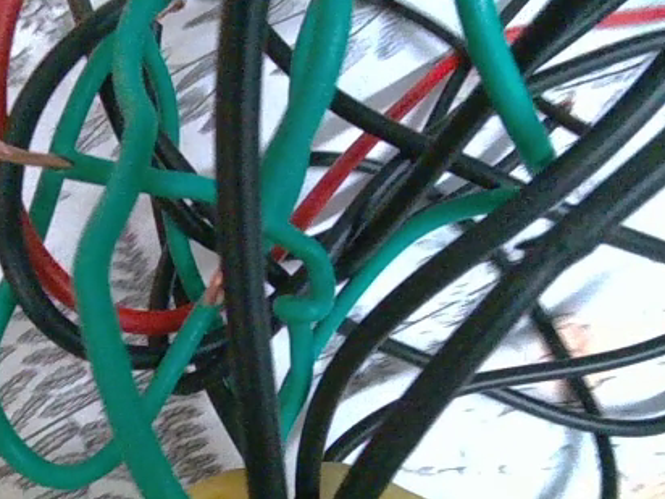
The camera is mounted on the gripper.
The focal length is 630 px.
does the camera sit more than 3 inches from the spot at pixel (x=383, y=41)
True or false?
true

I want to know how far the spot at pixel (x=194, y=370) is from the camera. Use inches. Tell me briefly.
Around 3.9 inches.

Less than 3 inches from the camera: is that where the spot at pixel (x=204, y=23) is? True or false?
false

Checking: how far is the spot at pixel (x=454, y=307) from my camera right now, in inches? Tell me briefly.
5.0 inches.

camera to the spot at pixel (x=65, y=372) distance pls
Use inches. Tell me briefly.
Roughly 4.3 inches from the viewpoint.

